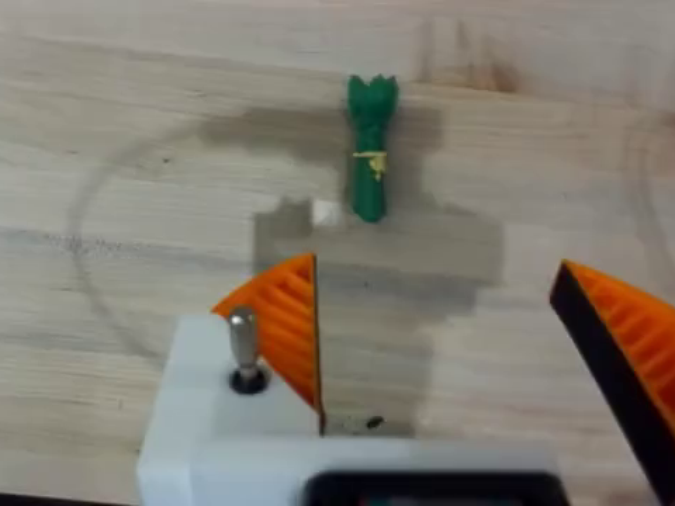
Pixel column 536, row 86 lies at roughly 14.9 inches from the camera.
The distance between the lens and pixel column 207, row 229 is 15.0 inches.
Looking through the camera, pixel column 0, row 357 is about 15.3 inches away.
